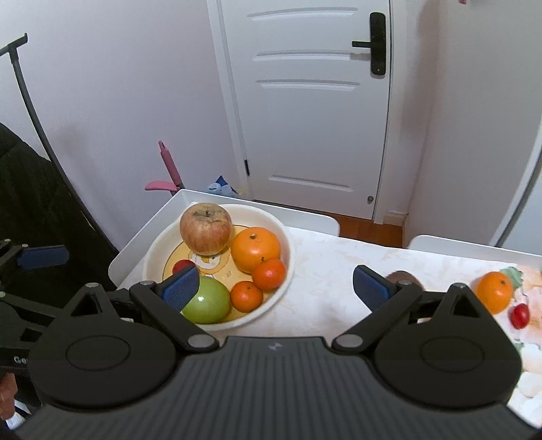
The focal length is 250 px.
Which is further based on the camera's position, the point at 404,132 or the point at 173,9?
the point at 404,132

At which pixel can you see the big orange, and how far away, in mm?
(256,249), 292 mm

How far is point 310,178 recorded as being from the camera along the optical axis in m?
1.39

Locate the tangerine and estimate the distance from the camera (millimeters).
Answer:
(269, 273), 261 millimeters

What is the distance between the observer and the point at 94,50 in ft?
1.69

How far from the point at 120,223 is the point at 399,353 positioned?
0.95 m

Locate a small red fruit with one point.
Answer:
[519,315]

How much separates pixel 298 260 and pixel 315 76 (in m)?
0.96

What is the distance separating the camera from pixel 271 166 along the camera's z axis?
1.44 meters

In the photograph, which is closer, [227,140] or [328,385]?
[328,385]

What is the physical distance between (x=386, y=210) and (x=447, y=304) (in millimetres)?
1381

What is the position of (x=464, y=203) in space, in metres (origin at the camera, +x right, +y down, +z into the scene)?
(0.462, -0.011, 0.483)

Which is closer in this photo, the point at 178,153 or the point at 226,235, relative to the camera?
the point at 226,235

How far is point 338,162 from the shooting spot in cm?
125.6

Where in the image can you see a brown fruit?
[401,278]

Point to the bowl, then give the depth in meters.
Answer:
[286,244], 0.317 meters

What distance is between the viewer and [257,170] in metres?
1.50

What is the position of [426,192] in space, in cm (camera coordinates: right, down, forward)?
(63.6, -6.4, 91.7)

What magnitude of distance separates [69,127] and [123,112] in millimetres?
220

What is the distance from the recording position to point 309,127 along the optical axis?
1188 mm

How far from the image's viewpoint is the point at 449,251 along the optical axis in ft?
0.95

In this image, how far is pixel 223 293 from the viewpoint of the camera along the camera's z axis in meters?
0.25
